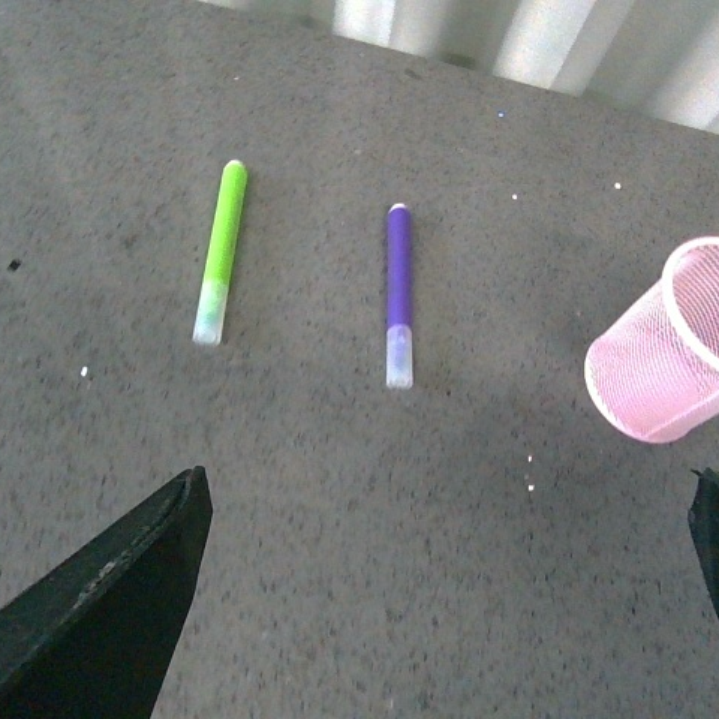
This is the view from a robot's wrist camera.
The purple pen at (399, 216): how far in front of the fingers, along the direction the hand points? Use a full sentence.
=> Ignoring sideways offset, the purple pen at (399, 216) is ahead of the fingertips along the gripper's axis by 0.319 meters.
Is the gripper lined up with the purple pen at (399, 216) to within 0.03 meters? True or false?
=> false
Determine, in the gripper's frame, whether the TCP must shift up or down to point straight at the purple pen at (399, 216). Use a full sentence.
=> To aim directly at the purple pen at (399, 216), the end effector must shift, in its own frame, down.
